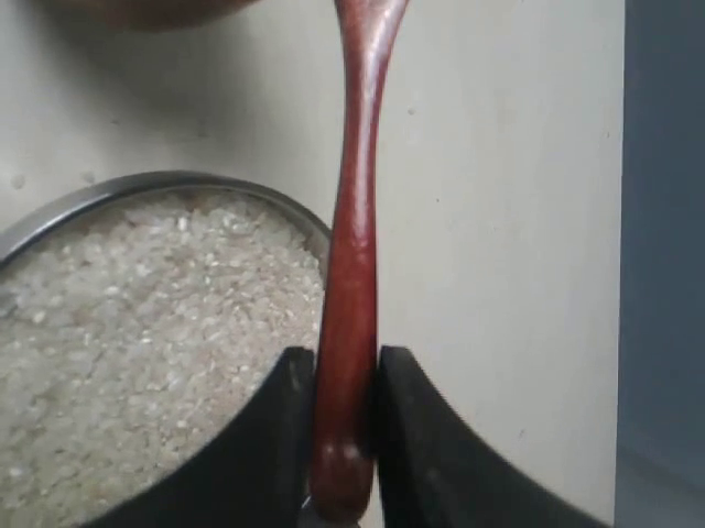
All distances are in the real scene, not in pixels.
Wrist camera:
[request] distance the spot at column 69, row 487 and the spot at column 327, row 242
[reply] Roughly 0.103m.
[request] Tell me the distance from the viewpoint to the spot at column 69, row 487.
[reply] Roughly 0.150m.
[request] Now find how far the spot at column 209, row 398 is from the spot at column 557, row 125.
[reply] Roughly 0.316m.
[request] Along the viewing direction, how far away is the spot at column 143, row 502?
[reply] Roughly 0.063m.
[request] Report the depth value at the spot at column 209, row 398.
[reply] Roughly 0.186m.
[request] how far apart the spot at column 132, row 246 and the spot at column 237, row 69
[reply] Roughly 0.100m.
